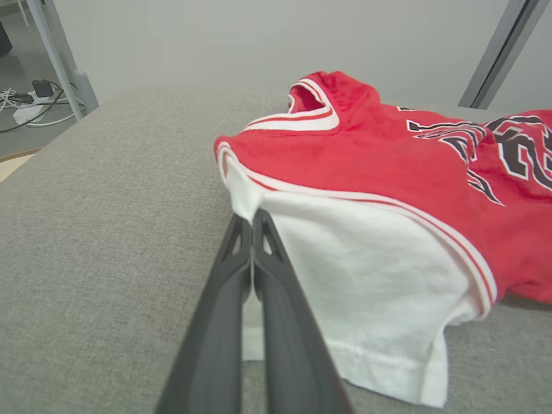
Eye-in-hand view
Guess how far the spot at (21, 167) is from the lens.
I'd estimate 265 millimeters.
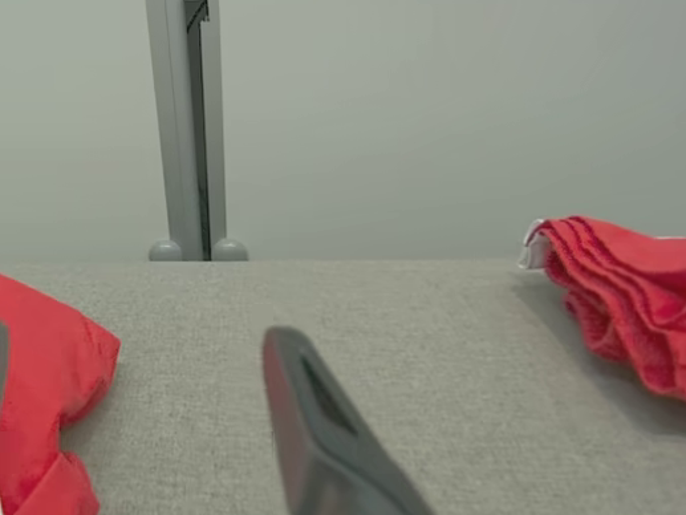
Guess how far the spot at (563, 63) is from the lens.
I'd estimate 644 millimeters.
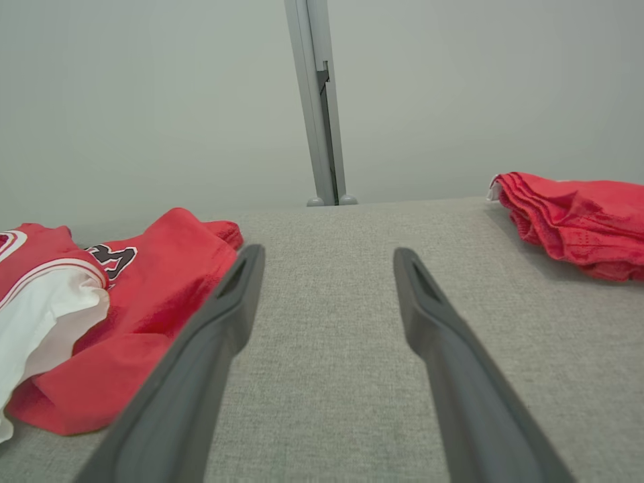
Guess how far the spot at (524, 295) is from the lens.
I'd estimate 223 millimeters.
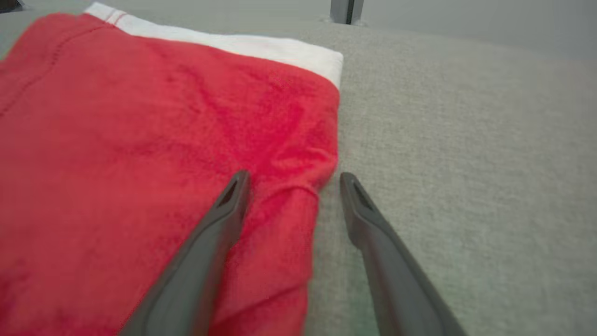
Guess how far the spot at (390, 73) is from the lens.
I'd estimate 160 millimeters.
